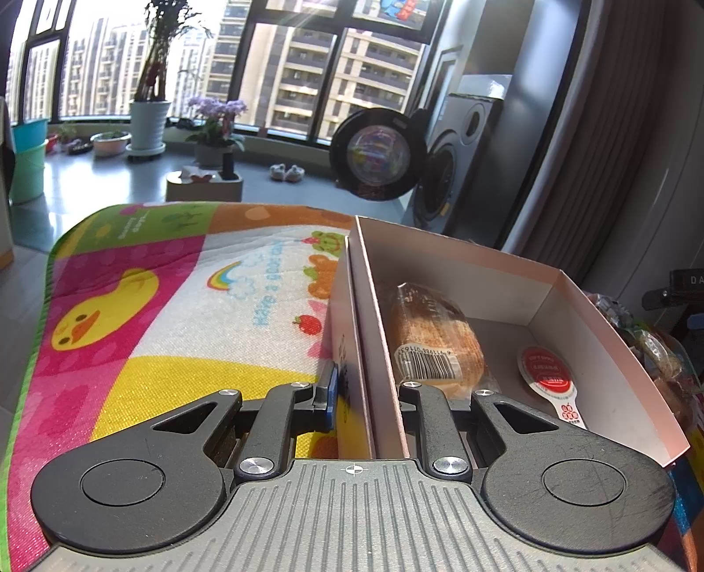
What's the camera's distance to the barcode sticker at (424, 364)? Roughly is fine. 6 in
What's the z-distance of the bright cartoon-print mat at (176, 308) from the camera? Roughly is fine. 8 in
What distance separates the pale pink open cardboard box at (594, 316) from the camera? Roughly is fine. 8 in
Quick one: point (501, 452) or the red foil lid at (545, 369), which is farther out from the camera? the red foil lid at (545, 369)
